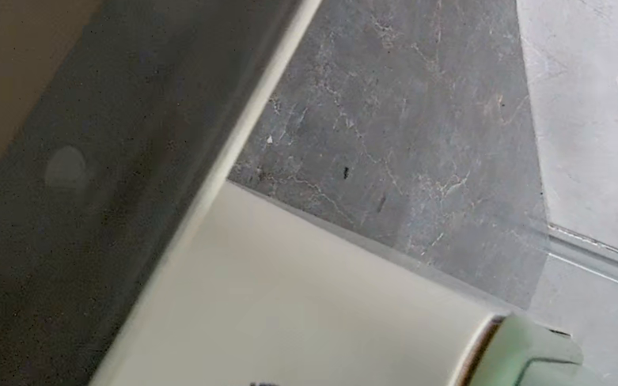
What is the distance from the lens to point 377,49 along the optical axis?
236 mm

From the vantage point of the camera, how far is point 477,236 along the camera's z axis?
0.47m

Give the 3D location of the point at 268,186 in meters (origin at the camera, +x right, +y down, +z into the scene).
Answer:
(-0.016, -0.004, 0.203)

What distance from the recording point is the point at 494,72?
37.5cm

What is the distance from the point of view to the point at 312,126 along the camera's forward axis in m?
0.21

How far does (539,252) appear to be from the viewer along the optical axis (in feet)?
2.42

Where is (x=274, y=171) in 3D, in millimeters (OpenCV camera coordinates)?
(-14, -9, 202)

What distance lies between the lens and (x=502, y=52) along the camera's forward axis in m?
0.38

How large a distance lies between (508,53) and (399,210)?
0.15 meters

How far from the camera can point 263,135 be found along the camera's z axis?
189 millimetres

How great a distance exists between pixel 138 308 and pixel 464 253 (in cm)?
41.1

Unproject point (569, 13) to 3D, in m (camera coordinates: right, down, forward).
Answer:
(0.196, -0.130, 0.416)

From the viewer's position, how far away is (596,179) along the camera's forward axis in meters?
0.65

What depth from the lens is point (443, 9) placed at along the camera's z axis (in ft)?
0.92

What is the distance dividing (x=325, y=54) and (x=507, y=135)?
0.29 meters
